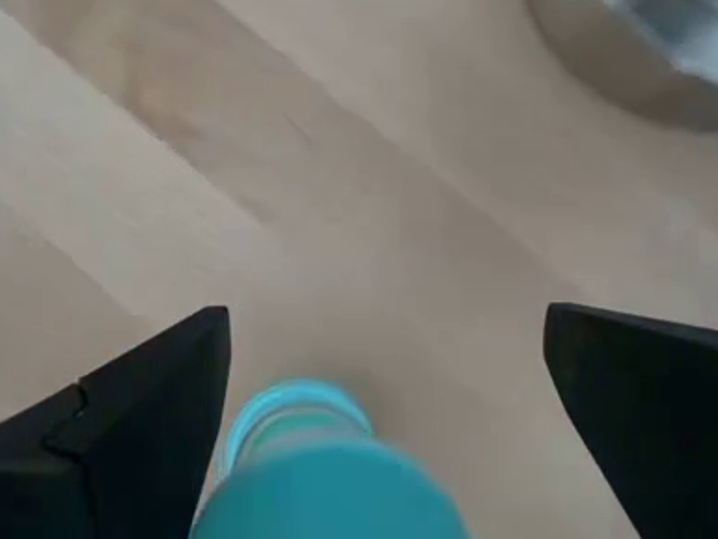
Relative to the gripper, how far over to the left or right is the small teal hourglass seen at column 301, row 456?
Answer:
16 mm left
